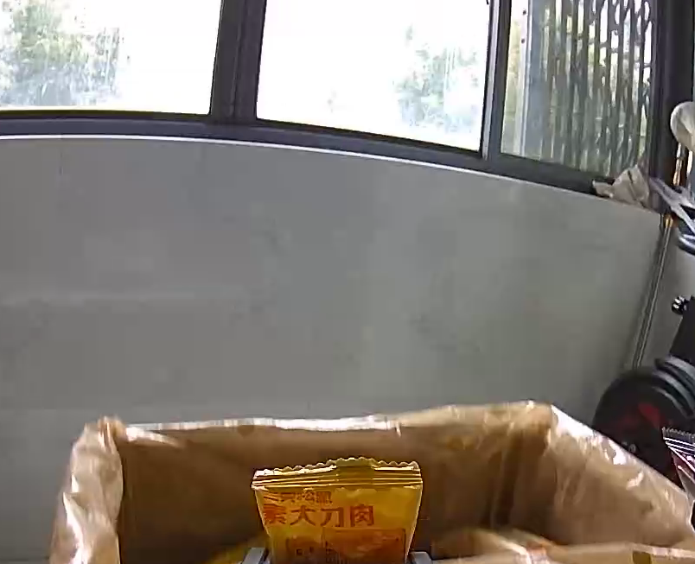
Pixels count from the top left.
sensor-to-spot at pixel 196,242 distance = 1.4 m
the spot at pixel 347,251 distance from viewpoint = 1.5 m
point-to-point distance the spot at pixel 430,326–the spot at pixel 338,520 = 1.6 m
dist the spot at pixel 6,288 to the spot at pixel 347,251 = 0.8 m
